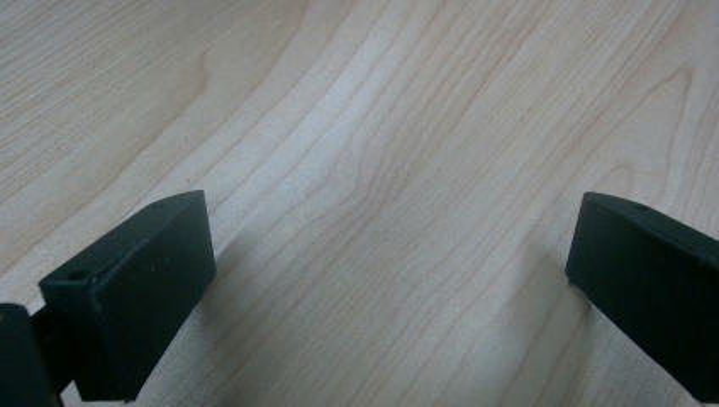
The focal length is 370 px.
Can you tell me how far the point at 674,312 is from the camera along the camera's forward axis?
0.237 ft

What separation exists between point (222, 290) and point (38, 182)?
85 mm

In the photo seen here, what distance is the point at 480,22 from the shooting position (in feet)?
0.58

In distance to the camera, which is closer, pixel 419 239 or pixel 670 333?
pixel 670 333

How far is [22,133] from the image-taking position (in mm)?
147

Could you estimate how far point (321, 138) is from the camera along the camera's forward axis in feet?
0.49

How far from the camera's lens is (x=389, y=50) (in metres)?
0.17

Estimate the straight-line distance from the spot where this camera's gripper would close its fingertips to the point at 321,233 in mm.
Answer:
36

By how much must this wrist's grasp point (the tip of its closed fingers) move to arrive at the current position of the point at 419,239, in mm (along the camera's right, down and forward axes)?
(13, 12, 26)

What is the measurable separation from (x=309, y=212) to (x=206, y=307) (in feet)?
0.16

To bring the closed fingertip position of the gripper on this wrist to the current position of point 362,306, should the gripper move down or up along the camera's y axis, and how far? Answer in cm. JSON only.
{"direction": "down", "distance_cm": 3.4}

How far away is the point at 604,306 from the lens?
9.1 cm

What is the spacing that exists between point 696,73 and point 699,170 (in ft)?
0.17

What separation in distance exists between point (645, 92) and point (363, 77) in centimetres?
12.8

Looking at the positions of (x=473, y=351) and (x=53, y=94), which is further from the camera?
(x=53, y=94)

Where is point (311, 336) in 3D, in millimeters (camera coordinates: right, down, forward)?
(-17, 45, 125)

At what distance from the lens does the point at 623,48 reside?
174 millimetres

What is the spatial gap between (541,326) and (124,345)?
124 millimetres

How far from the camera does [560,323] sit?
129 mm

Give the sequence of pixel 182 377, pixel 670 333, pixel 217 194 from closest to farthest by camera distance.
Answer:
pixel 670 333, pixel 182 377, pixel 217 194

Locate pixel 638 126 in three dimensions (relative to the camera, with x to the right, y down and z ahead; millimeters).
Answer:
(121, -34, 159)

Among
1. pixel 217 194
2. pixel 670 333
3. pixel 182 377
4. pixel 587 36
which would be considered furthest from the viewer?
pixel 587 36

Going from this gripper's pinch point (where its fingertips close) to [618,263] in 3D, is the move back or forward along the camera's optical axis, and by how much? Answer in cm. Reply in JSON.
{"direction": "back", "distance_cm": 2.6}

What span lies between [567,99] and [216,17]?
0.16 meters

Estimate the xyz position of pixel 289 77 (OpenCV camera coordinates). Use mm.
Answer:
(-31, -55, 161)

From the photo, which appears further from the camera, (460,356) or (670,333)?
(460,356)

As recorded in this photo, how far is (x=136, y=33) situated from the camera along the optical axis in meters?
0.17
